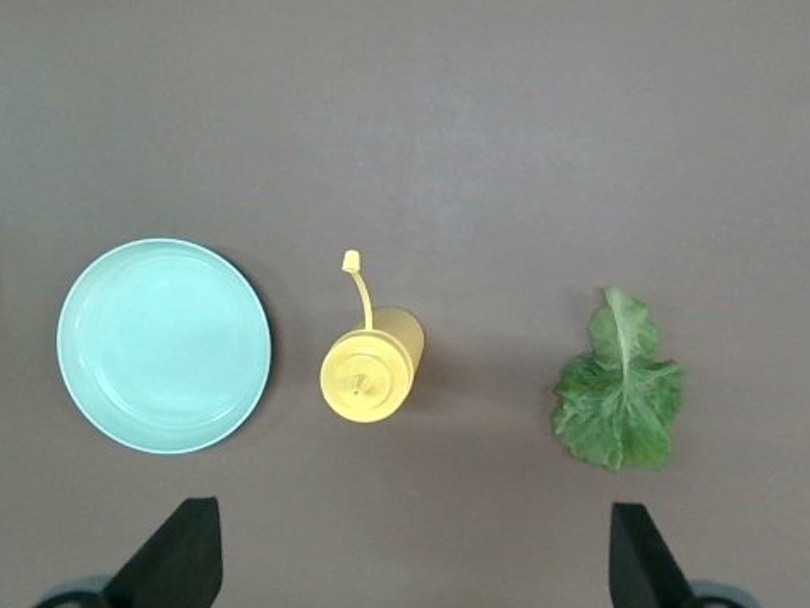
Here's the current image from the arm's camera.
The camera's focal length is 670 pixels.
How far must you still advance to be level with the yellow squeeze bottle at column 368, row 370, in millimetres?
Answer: approx. 288 millimetres
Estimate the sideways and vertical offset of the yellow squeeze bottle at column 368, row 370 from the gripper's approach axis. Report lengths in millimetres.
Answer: left: 53 millimetres / down: 37 millimetres
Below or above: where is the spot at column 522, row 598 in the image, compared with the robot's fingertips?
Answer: below
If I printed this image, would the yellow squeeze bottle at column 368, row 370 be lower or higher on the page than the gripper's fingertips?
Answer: higher
